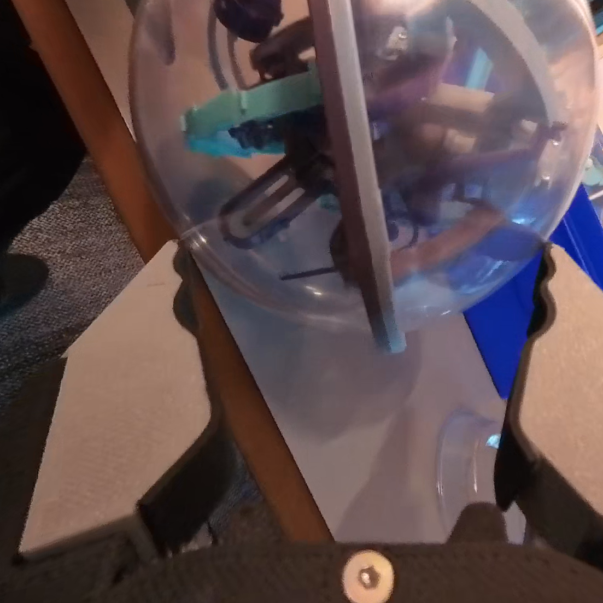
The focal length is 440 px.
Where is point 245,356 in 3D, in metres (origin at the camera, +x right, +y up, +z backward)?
(-0.021, -0.022, -0.192)

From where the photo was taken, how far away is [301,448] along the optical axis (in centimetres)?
19.7

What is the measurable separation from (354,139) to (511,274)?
66 mm

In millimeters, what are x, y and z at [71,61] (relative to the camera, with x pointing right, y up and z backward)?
(-93, 102, -196)

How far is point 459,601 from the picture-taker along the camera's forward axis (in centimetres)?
4.8

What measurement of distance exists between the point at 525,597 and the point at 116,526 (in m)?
0.05

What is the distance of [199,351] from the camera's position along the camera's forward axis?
9.2cm

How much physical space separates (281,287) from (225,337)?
7.8cm

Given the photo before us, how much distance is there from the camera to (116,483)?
0.07m

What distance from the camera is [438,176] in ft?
0.31

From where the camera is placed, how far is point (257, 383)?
0.629 feet

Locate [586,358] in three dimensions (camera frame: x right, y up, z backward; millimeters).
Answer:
(56, -11, -79)

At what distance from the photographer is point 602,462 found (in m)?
0.06

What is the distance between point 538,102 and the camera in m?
0.09

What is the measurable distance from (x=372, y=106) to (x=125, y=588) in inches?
3.49

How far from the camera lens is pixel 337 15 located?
0.08m
